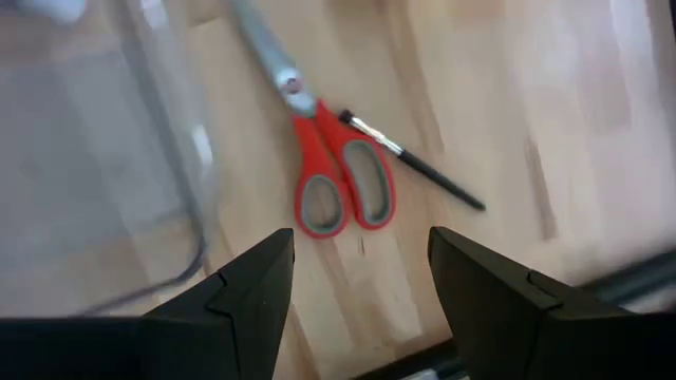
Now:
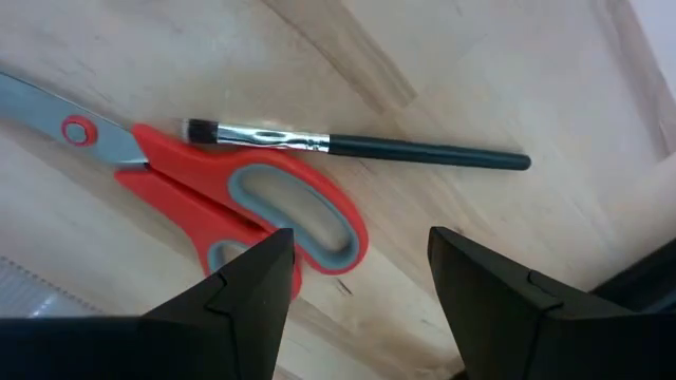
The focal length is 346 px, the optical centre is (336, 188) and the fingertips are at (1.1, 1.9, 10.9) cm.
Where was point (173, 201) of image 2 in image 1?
[313, 141]
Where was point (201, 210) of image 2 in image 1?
[322, 152]
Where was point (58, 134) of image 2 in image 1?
[281, 82]
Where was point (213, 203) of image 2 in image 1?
[329, 153]
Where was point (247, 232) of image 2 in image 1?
[338, 176]
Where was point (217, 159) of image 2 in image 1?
[347, 130]
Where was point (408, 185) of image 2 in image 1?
[423, 195]
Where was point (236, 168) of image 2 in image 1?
[352, 139]
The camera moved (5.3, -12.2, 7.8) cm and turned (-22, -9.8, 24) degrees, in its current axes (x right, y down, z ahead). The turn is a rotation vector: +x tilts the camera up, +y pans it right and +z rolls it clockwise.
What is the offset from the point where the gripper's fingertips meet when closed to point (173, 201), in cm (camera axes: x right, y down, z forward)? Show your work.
In image 1: (313, 141)
Lens distortion: small
With the camera's turn undone = (313, 141) rotated by (22, 9.8, -24) degrees = (322, -2)
Parallax in y = -2 - 201 = -203 px
Pixels from centre = -2 - 188 = -190 px
Depth = (focal length · move down - pixels from centre · move ahead) / parallax = (346 · (-12.2) - (-190) · 7.8) / (-203) = (-4221.2 - (-1482)) / (-203) = -2739.2 / (-203) = 13.5 cm
Right of the camera = (x - centre x) · depth / focal length = (173 - 336) · 13.5 / 346 = -6.4 cm
Down from the camera = (y - centre y) · depth / focal length = (201 - 188) · 13.5 / 346 = 0.5 cm
Offset = (right, down, depth) - fingertips = (-6.4, 0.5, 13.5) - (1.1, 1.9, 10.9) = (-7.5, -1.4, 2.6) cm
Between the fingers? no
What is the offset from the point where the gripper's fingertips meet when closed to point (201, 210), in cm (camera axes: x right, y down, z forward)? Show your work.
In image 1: (322, 152)
Lens distortion: small
With the camera's turn undone = (322, 152) rotated by (22, 9.8, -24) degrees = (337, 5)
Parallax in y = 5 - 210 = -205 px
Pixels from centre = 5 - 188 = -183 px
Depth = (focal length · move down - pixels from centre · move ahead) / parallax = (346 · (-12.2) - (-183) · 7.8) / (-205) = (-4221.2 - (-1427.4)) / (-205) = -2793.8 / (-205) = 13.6 cm
Right of the camera = (x - centre x) · depth / focal length = (201 - 336) · 13.6 / 346 = -5.3 cm
Down from the camera = (y - centre y) · depth / focal length = (210 - 188) · 13.6 / 346 = 0.9 cm
Offset = (right, down, depth) - fingertips = (-5.3, 0.9, 13.6) - (1.1, 1.9, 10.9) = (-6.4, -1.0, 2.7) cm
Between the fingers? no
